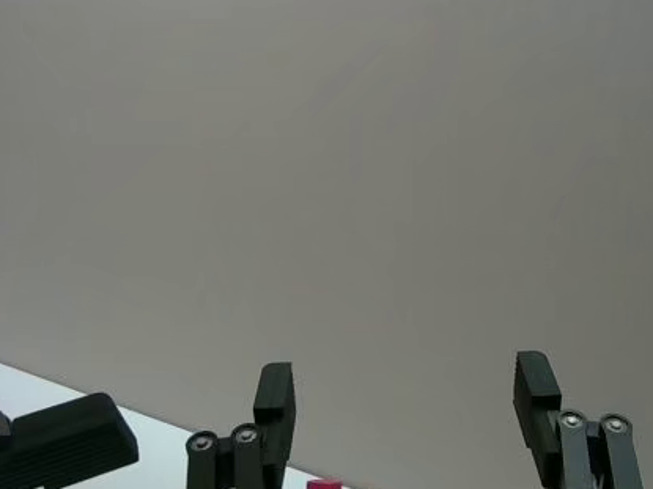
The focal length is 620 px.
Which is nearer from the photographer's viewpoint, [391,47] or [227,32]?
[391,47]

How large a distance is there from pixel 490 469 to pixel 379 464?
8.7 cm

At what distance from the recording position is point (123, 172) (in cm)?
53.5

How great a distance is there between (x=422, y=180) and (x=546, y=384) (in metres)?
0.29

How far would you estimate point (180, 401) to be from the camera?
0.56 meters

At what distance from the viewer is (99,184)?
1.798 ft

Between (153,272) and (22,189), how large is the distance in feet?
0.50

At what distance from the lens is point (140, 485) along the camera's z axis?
1.556 feet

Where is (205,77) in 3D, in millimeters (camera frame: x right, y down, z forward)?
(-93, -130, 485)

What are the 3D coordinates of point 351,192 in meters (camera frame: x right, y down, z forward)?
(0.019, -0.038, 0.454)

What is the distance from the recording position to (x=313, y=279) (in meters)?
0.48

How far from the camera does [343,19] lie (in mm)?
428

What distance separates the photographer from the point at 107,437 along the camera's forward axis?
15.7cm

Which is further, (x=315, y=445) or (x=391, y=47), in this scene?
(x=315, y=445)

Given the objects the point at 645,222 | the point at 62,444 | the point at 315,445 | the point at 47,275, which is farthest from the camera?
the point at 47,275

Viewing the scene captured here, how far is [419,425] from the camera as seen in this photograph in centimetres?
46.8

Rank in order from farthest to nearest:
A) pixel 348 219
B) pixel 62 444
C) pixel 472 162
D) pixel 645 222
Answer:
pixel 348 219 → pixel 472 162 → pixel 645 222 → pixel 62 444

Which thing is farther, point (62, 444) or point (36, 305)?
point (36, 305)

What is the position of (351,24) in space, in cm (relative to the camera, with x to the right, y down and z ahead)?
(1.8, -15.5, 42.7)

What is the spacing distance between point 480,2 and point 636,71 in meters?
0.11

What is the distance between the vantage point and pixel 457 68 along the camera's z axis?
0.40 meters

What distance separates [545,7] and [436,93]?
89mm

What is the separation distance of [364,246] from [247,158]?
0.377 feet
